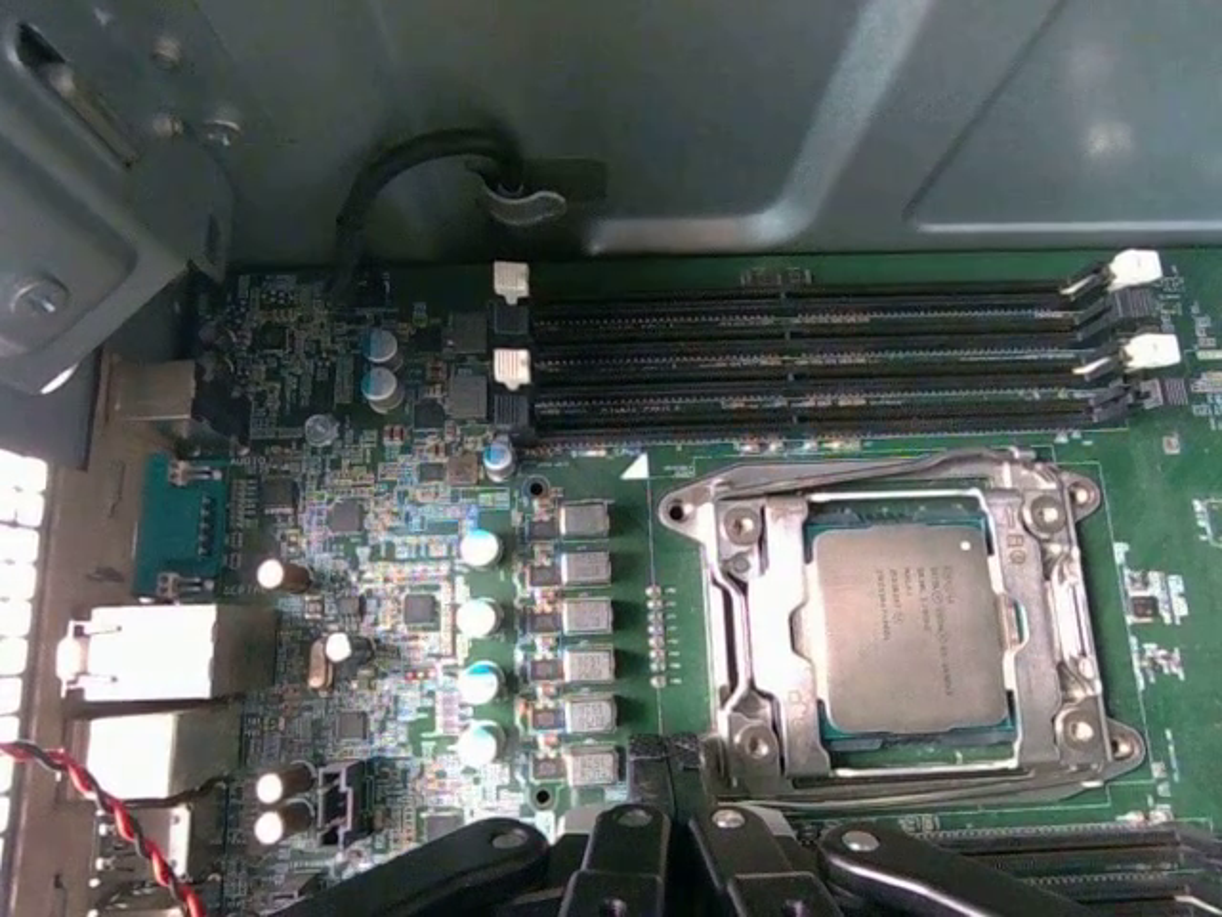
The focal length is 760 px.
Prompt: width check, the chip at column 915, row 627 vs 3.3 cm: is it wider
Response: yes

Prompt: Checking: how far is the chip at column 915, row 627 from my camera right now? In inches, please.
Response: 6.3 in

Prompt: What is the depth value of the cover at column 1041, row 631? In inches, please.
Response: 6.4 in

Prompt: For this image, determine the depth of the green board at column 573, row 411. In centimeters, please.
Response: 17.6 cm

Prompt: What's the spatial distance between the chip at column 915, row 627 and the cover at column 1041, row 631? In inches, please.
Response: 1.1 in

